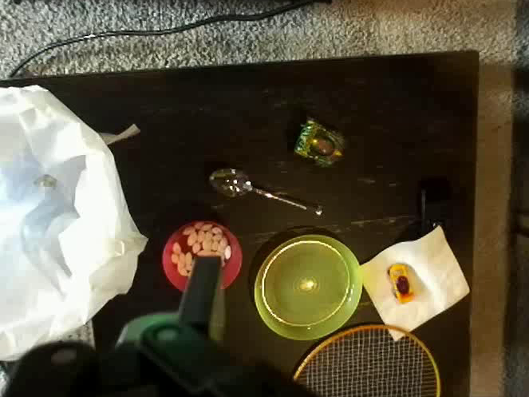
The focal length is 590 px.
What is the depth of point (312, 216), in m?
0.958
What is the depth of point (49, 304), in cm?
63.0
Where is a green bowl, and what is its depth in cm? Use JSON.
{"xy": [309, 284], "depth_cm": 98.1}
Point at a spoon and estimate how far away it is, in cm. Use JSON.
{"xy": [230, 180], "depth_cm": 91.2}
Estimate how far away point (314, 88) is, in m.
0.910
